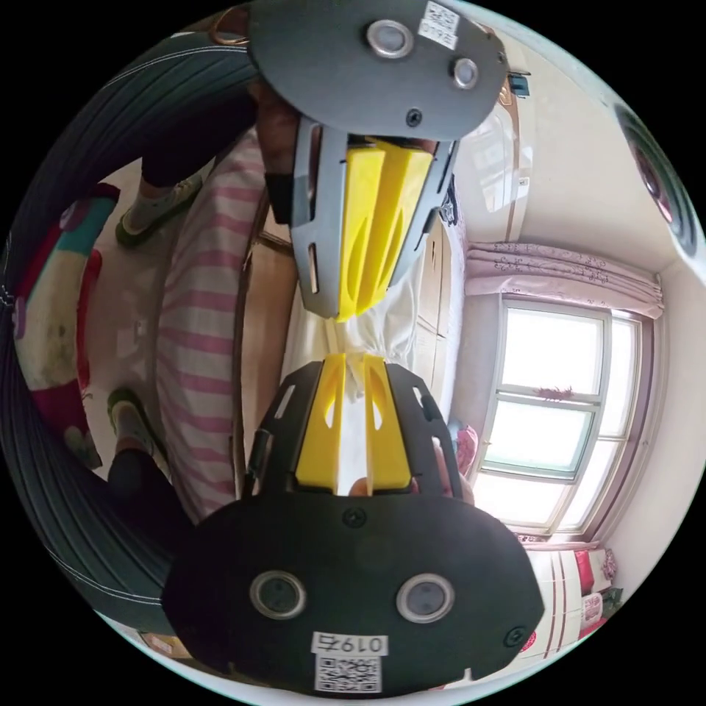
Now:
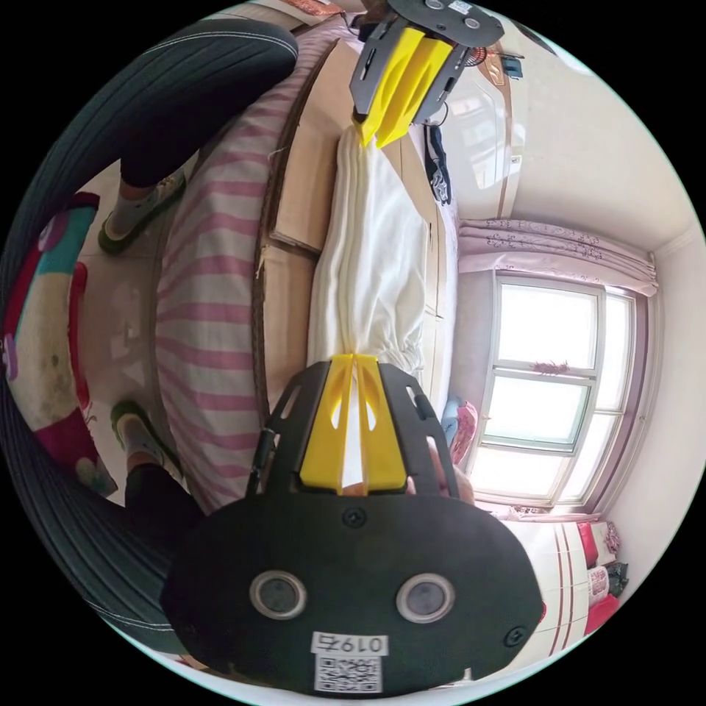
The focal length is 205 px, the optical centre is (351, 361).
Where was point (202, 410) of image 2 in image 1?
[186, 393]
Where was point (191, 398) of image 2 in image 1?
[177, 378]
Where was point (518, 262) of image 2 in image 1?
[524, 286]
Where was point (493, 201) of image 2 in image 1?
[502, 224]
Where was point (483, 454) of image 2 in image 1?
[482, 480]
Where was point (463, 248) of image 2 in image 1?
[470, 271]
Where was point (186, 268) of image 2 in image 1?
[188, 261]
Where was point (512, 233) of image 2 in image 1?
[519, 256]
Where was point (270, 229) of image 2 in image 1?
[260, 229]
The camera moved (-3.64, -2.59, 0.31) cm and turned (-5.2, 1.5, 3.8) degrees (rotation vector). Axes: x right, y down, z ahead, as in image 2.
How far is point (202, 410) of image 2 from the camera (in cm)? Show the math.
Match in image 1: (186, 393)
Lens distortion: too large to triangulate
Depth: about 19.8 cm
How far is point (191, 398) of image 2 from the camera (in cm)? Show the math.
Match in image 1: (177, 378)
Lens distortion: too large to triangulate
Depth: about 20.1 cm
